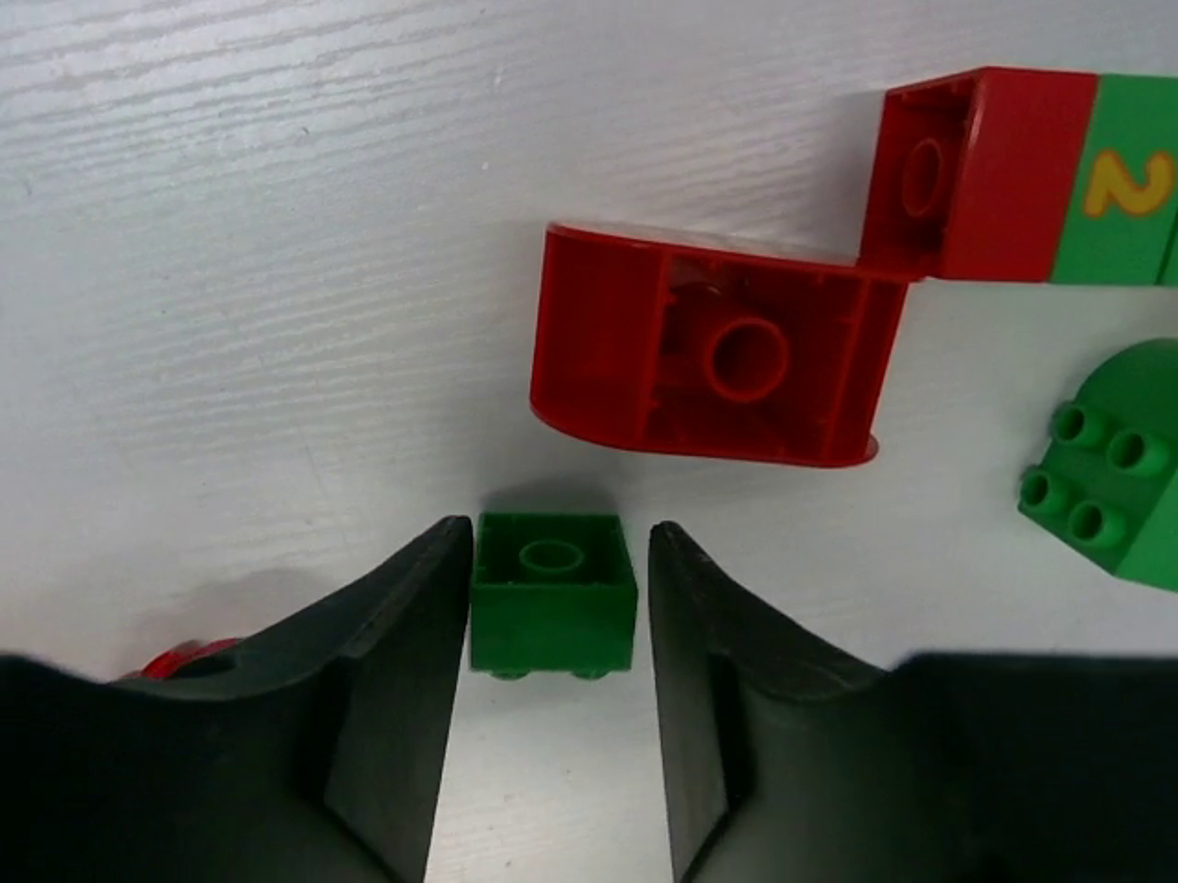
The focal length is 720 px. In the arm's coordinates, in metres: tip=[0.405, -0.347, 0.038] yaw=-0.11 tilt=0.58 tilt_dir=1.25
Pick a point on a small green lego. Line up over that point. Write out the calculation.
Small green lego: at (553, 593)
Spot straight below the gripper: (555, 534)
Offset right in the image ≈ -0.003 m
Offset up in the image ≈ -0.003 m
Image right, in the arm's axes = (cos(yaw), sin(yaw)) = (cos(-0.11), sin(-0.11)) = (0.994, -0.110)
Image up, in the arm's axes = (-sin(yaw), cos(yaw)) = (0.110, 0.994)
Move = offset right × image right + offset up × image up = -0.003 × (0.994, -0.110) + (-0.003) × (0.110, 0.994) = (-0.003, -0.003) m
Goal = tip + move = (0.405, -0.347) + (-0.003, -0.003) = (0.402, -0.350) m
Distance to move = √((-0.003)² + (-0.003)²) = 0.004 m
Lined up before moving (within 0.02 m)? 0.004 < 0.02, so yes
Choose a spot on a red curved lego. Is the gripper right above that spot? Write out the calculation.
Red curved lego: at (716, 352)
Spot straight below the gripper: (555, 534)
Offset right in the image ≈ 0.024 m
Offset up in the image ≈ 0.042 m
Image right, in the arm's axes = (cos(yaw), sin(yaw)) = (cos(-0.11), sin(-0.11)) = (0.994, -0.110)
Image up, in the arm's axes = (-sin(yaw), cos(yaw)) = (0.110, 0.994)
Move = offset right × image right + offset up × image up = 0.024 × (0.994, -0.110) + 0.042 × (0.110, 0.994) = (0.028, 0.039) m
Goal = tip + move = (0.405, -0.347) + (0.028, 0.039) = (0.433, -0.308) m
Distance to move = √(0.028² + 0.039²) = 0.048 m
Lined up (within 0.02 m)? 0.048 ≥ 0.02, so no
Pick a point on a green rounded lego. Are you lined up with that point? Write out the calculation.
Green rounded lego: at (1114, 470)
Spot straight below the gripper: (555, 534)
Offset right in the image ≈ 0.108 m
Offset up in the image ≈ 0.016 m
Image right, in the arm's axes = (cos(yaw), sin(yaw)) = (cos(-0.11), sin(-0.11)) = (0.994, -0.110)
Image up, in the arm's axes = (-sin(yaw), cos(yaw)) = (0.110, 0.994)
Move = offset right × image right + offset up × image up = 0.108 × (0.994, -0.110) + 0.016 × (0.110, 0.994) = (0.109, 0.004) m
Goal = tip + move = (0.405, -0.347) + (0.109, 0.004) = (0.514, -0.343) m
Distance to move = √(0.109² + 0.004²) = 0.109 m
Lined up (within 0.02 m)? 0.109 ≥ 0.02, so no
